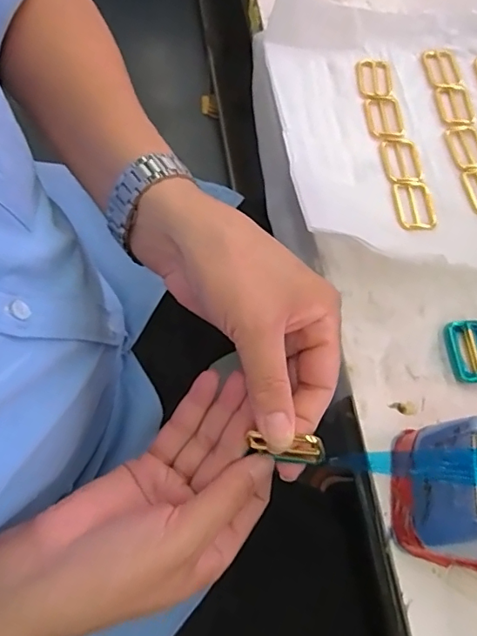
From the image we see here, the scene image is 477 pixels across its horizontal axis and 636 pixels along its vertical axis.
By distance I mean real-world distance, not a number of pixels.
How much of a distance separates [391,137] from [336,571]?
38.0 centimetres

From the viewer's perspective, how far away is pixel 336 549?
1.536ft

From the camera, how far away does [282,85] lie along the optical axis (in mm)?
433

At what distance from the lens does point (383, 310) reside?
0.378 m

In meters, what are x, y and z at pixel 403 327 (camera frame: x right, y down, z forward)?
(0.121, 0.005, 0.371)

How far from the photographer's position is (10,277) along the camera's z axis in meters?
0.280

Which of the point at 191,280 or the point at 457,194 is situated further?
the point at 457,194

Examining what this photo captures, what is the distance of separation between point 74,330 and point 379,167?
27.6 centimetres

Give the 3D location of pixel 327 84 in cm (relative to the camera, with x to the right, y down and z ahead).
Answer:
(8.3, -21.5, 46.0)

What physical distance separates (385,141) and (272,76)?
11.3cm

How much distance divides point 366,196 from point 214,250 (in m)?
0.184

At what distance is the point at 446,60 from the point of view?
18.73 inches

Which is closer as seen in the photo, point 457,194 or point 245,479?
point 245,479

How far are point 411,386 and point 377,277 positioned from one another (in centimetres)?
8.6

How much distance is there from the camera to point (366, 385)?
353 millimetres

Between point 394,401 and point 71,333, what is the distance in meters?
0.213

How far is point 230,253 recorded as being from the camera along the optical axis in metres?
0.274

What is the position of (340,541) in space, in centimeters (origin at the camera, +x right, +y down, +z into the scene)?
(9.3, 19.7, 47.1)

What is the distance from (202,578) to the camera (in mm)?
286

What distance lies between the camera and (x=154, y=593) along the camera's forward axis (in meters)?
0.257
